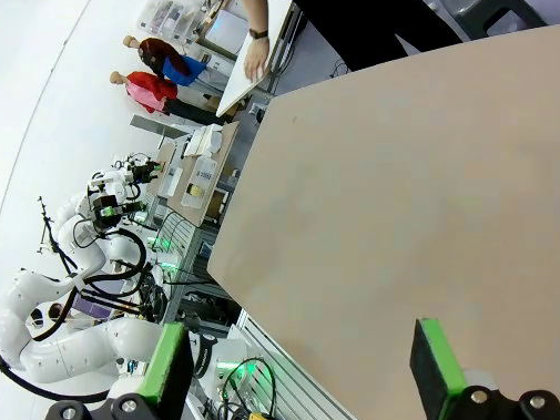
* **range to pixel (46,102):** 13.2ft
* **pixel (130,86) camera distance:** 14.8ft
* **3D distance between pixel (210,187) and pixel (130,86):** 9.9ft
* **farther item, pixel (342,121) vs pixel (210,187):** pixel (210,187)
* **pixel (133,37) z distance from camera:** 14.2ft
